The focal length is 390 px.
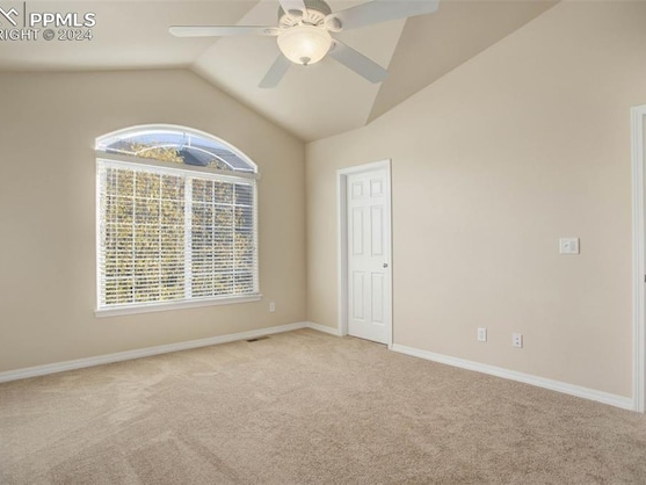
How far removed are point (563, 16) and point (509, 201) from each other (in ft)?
4.88

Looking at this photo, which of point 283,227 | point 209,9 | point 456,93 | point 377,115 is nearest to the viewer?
point 209,9

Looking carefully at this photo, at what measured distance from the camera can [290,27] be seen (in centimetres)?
233

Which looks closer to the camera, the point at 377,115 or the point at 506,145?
the point at 506,145

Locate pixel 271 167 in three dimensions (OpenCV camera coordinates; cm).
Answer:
(-69, -102, 524)

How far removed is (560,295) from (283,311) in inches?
132

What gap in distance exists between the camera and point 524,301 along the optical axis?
3320 mm

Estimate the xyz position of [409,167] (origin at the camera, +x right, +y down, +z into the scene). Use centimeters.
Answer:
(95, -82, 422)

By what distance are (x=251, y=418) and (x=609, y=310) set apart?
272 centimetres

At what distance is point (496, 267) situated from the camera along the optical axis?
3499mm

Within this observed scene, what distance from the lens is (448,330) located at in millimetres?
3865

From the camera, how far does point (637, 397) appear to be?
2.71m

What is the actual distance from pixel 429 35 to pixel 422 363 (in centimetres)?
306

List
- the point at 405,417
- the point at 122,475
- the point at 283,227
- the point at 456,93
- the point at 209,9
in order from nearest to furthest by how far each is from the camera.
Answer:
the point at 122,475
the point at 405,417
the point at 209,9
the point at 456,93
the point at 283,227

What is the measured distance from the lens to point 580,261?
301cm

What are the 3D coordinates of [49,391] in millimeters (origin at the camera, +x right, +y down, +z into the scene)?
(-2246, 1223, 3152)

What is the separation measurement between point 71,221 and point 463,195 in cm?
380

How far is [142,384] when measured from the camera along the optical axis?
10.9 ft

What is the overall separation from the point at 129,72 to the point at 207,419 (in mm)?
3538

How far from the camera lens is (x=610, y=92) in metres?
2.85

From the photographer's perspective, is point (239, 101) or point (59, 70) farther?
point (239, 101)

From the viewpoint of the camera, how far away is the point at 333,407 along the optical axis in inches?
111
